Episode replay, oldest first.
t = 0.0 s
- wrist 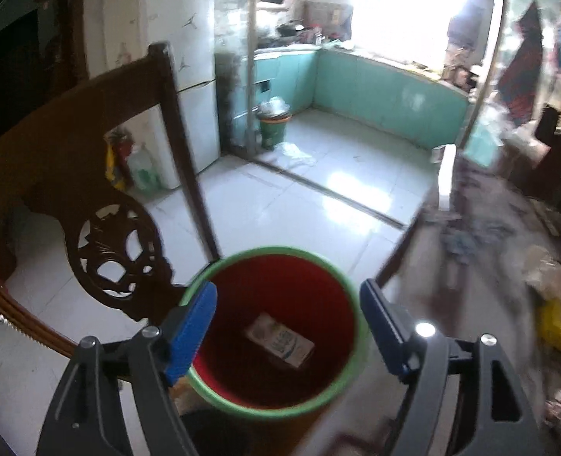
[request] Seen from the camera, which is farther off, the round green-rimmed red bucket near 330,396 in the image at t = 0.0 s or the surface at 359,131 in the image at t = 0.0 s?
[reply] The surface at 359,131 in the image at t = 0.0 s
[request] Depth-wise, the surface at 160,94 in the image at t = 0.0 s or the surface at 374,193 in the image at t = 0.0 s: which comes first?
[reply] The surface at 160,94 in the image at t = 0.0 s
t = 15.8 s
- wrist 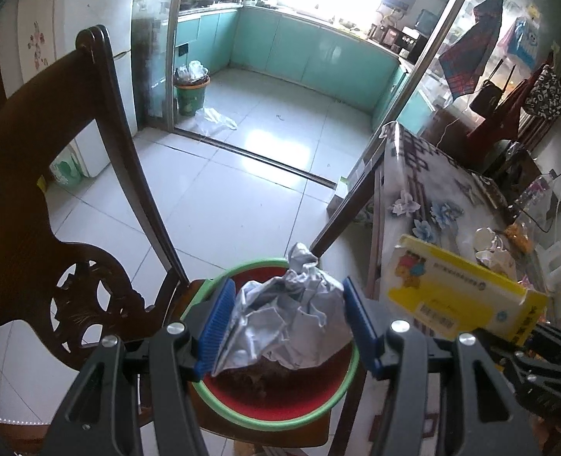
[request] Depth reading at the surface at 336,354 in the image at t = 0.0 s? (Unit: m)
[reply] 0.31m
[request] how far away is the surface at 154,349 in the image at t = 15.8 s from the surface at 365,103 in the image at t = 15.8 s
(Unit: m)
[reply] 2.68m
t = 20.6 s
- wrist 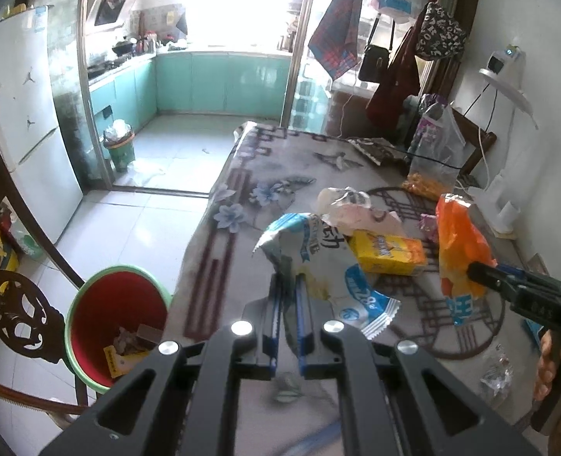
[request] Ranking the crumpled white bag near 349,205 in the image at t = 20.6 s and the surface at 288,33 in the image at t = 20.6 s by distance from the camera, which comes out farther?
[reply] The surface at 288,33 in the image at t = 20.6 s
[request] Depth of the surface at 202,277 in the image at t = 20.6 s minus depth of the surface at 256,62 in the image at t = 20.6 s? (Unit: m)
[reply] -1.64m
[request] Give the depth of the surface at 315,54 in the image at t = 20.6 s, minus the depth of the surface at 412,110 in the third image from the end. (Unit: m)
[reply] -1.12m
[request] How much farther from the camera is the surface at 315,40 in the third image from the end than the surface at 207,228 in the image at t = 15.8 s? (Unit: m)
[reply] 0.97m
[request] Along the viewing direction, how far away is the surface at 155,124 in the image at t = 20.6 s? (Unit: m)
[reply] 2.13m
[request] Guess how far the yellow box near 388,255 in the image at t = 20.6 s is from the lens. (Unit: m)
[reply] 0.34m
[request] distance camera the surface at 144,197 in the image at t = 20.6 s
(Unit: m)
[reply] 1.42m
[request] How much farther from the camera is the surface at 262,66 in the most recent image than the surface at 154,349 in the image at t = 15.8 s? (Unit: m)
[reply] 1.93m
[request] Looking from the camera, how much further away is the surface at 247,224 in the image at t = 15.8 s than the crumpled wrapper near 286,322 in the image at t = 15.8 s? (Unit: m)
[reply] 1.06m
